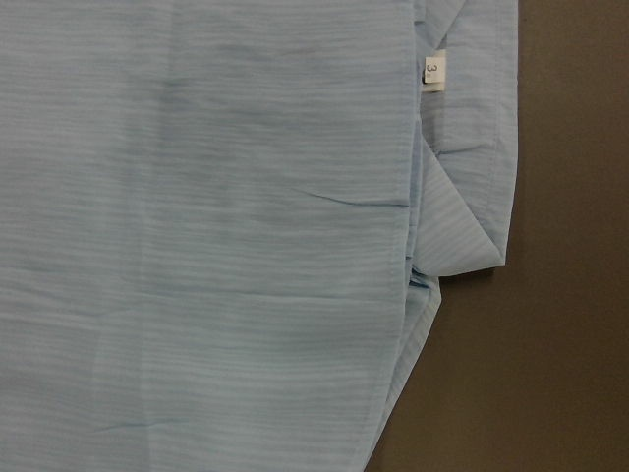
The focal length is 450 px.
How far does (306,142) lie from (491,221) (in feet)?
0.38

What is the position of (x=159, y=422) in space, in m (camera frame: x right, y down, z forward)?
(-0.090, 0.109, 0.263)

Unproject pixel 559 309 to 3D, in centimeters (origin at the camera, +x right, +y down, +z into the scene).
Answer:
(13.3, 4.1, 24.8)

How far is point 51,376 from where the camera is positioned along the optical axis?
26.9cm

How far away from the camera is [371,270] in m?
0.26

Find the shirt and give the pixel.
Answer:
(196, 247)

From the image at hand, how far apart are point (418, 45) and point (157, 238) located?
192mm

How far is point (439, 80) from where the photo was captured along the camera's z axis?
10.41 inches

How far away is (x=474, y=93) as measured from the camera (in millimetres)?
261

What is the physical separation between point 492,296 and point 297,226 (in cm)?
11.7

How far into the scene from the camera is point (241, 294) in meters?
0.27

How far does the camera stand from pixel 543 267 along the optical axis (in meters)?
0.25

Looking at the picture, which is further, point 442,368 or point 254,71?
point 254,71

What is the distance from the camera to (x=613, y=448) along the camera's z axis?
239 millimetres

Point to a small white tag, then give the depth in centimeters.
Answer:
(434,69), 26.5 centimeters

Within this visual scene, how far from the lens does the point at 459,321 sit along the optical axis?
25.4 cm
